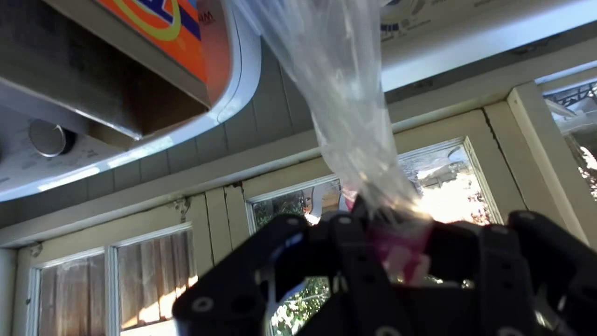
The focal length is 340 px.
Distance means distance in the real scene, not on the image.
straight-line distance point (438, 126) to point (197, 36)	50.4 cm
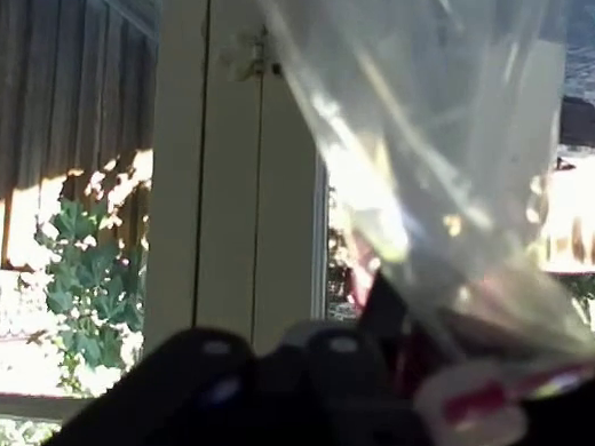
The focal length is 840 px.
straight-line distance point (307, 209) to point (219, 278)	9.2 cm
